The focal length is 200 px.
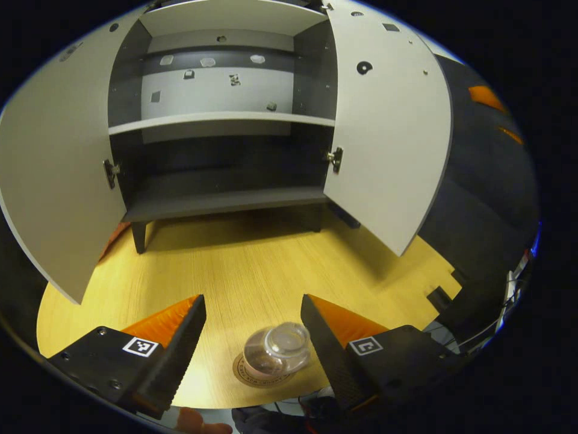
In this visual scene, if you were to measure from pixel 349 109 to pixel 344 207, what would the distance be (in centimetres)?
22.1

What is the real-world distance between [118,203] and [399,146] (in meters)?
0.479

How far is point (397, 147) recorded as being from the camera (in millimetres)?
242

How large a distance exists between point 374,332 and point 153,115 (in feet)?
2.313

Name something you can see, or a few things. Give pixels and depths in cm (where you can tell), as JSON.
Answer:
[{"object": "cabinet", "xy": [223, 120]}, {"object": "round coaster", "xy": [246, 377]}, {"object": "bottle", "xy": [278, 355]}, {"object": "wooden bench", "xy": [241, 265], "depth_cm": 37.0}]

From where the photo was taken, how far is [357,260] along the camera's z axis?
42.2cm

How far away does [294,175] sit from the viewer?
0.516 meters

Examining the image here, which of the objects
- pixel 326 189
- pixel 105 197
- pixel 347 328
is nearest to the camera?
pixel 347 328

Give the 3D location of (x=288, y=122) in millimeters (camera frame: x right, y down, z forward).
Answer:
(12, -341, 552)

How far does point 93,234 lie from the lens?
161 mm

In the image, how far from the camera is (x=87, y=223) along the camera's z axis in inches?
5.90

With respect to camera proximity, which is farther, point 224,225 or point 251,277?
point 224,225

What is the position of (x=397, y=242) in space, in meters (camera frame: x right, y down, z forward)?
(0.172, 0.042, 0.267)

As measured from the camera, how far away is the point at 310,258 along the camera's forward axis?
0.412 meters

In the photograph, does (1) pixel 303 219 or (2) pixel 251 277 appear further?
(1) pixel 303 219

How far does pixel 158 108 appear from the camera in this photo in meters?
0.398

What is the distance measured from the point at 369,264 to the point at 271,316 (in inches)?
10.20

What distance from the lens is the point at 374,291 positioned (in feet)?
1.129
